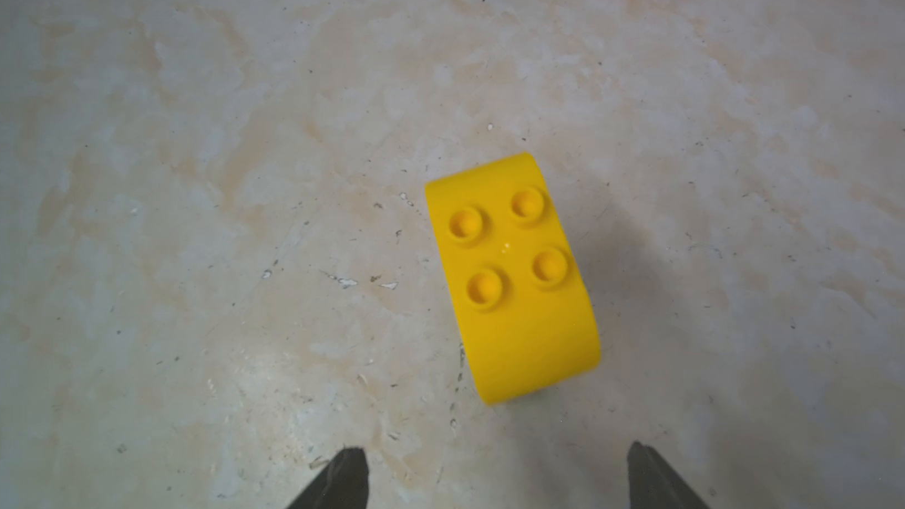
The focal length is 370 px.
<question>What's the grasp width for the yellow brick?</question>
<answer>My estimate is 0.029 meters.</answer>
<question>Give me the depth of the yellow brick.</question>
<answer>Depth: 0.085 meters.</answer>
